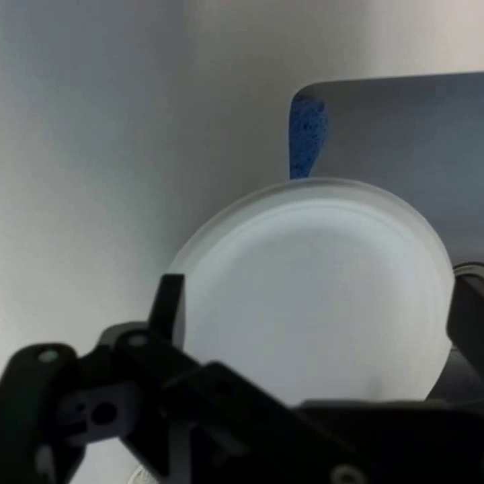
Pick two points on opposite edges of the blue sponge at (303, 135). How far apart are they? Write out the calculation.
Physical size ~ 2.6 cm
Endpoints: (288, 135), (325, 137)
Apparent size = sqrt((325 - 288)**2 + (137 - 135)**2) = 37 px
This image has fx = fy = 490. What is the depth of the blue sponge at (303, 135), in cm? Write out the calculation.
Depth = focal length * physical size / apparent size = 490 * 2.6 / 37 = 34.4 cm
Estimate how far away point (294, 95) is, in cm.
32.9
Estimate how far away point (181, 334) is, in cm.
14.3
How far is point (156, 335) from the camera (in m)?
0.120
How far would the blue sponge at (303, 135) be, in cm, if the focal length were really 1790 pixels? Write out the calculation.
Depth = focal length * physical size / apparent size = 1790 * 2.6 / 37 = 125.8 cm
